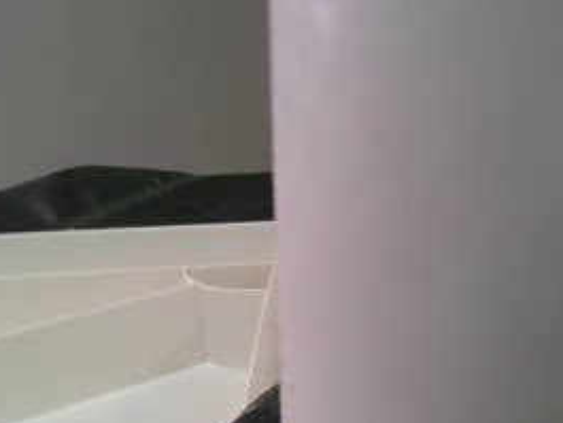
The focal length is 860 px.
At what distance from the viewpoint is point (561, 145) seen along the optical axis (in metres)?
0.045

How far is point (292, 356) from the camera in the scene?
58 millimetres

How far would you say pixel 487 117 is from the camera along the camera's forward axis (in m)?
0.047

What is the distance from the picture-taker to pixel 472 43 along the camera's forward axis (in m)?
0.047
